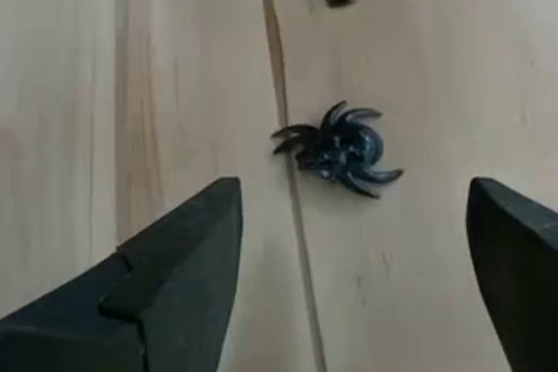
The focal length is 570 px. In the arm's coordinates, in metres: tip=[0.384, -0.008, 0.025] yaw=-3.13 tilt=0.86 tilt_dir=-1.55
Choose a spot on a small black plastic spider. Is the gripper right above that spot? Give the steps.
Small black plastic spider: at (339, 146)
Spot straight below the gripper: (357, 254)
Error right in the image: about -0.005 m
Error up in the image: about 0.027 m
Image right, in the arm's axes = (cos(yaw), sin(yaw)) = (cos(-3.13), sin(-3.13)) = (-1.000, -0.012)
Image up, in the arm's axes = (-sin(yaw), cos(yaw)) = (0.012, -1.000)
Move = error right * image right + error up * image up = -0.005 * (-1.000, -0.012) + 0.027 * (0.012, -1.000) = (0.005, -0.027) m
Target = tip + move = (0.384, -0.008) + (0.005, -0.027) = (0.389, -0.035) m
Length of the move = sqrt(0.005^2 + (-0.027)^2) = 0.027 m
Lined up (within 0.02 m)? 0.027 >= 0.02, so no
